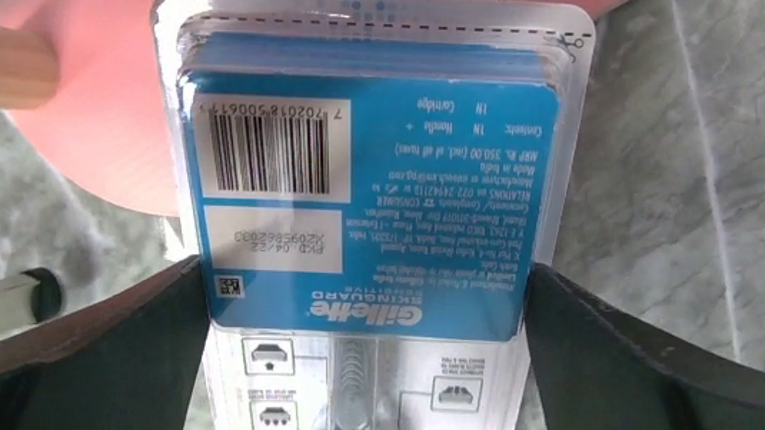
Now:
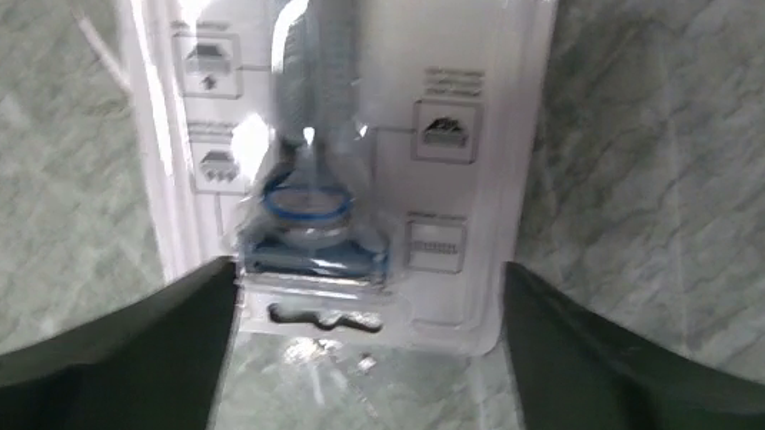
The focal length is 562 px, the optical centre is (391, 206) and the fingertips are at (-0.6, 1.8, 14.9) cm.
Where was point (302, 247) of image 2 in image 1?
out of view
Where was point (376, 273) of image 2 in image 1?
out of view
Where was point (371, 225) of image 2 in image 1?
out of view
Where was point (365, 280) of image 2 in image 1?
out of view
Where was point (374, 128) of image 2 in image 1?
[400, 392]
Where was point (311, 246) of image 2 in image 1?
out of view
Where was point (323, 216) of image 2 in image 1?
out of view
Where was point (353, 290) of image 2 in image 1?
out of view
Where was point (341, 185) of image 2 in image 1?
out of view
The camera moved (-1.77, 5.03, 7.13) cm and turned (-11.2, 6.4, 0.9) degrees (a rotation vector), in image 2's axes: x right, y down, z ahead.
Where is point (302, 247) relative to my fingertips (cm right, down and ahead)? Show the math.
In image 1: out of view, so can't triangulate
Depth by eye ≈ 15.2 cm
Right of the camera = (x - centre x) × depth / focal length = (302 - 391) × 15.2 / 562 = -2.4 cm
Down from the camera = (y - centre y) × depth / focal length = (247 - 206) × 15.2 / 562 = 1.1 cm
Offset = (right, down, depth) - fingertips = (-2.4, 1.1, 15.2) - (-0.6, 1.8, 14.9) = (-1.8, -0.7, 0.3) cm
Would the fingertips close on that exact spot? maybe
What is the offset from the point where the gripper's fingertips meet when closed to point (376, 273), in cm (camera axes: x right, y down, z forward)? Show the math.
In image 1: out of view, so can't triangulate
Depth by eye ≈ 15.8 cm
Right of the camera = (x - centre x) × depth / focal length = (376 - 391) × 15.8 / 562 = -0.4 cm
Down from the camera = (y - centre y) × depth / focal length = (273 - 206) × 15.8 / 562 = 1.9 cm
Offset = (right, down, depth) - fingertips = (-0.4, 1.9, 15.8) - (-0.6, 1.8, 14.9) = (0.2, 0.1, 0.9) cm
Would the fingertips close on that exact spot? yes
